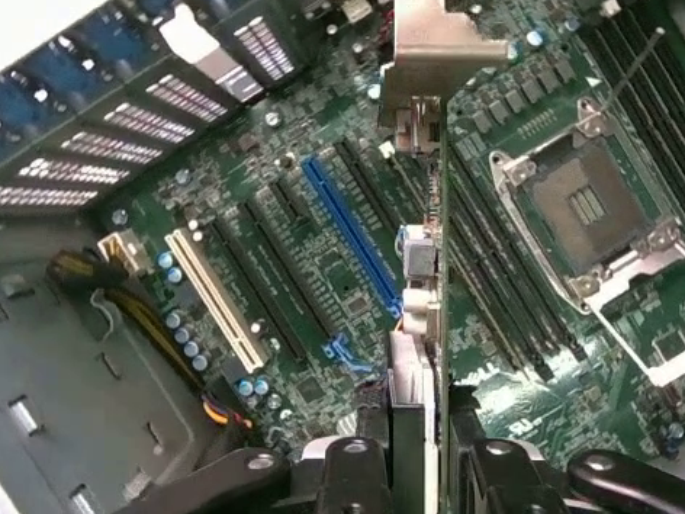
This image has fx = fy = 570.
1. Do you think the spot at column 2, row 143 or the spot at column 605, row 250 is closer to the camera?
Pretty sure it's the spot at column 2, row 143.
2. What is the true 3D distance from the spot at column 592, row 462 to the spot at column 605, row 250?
My estimate is 227 mm.
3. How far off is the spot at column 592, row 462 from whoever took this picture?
It's roughly 100 mm from the lens.
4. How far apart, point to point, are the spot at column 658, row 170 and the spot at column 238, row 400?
Best guess: 262 mm.
